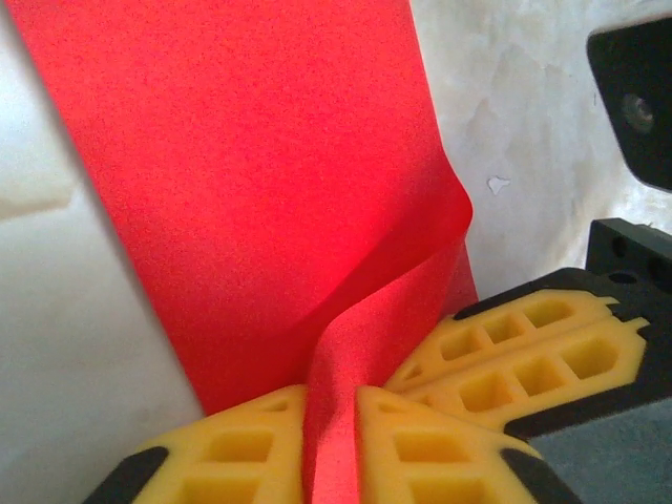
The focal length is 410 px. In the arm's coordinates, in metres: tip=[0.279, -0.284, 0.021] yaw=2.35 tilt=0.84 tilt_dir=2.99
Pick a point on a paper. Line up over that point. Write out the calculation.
Paper: at (263, 189)
Where the gripper would land: (319, 400)
Error right in the picture ≈ -0.014 m
Error up in the picture ≈ 0.048 m
Picture right, in the arm's axes = (cos(yaw), sin(yaw)) = (cos(2.35), sin(2.35)) = (-0.703, 0.711)
Picture up, in the arm's axes = (-sin(yaw), cos(yaw)) = (-0.711, -0.703)
Move = error right × picture right + error up × picture up = -0.014 × (-0.703, 0.711) + 0.048 × (-0.711, -0.703) = (-0.024, -0.044) m
Target = tip + move = (0.279, -0.284) + (-0.024, -0.044) = (0.255, -0.328) m
Distance to move = √((-0.024)² + (-0.044)²) = 0.050 m
Lined up before moving (within 0.02 m)? 0.050 ≥ 0.02, so no
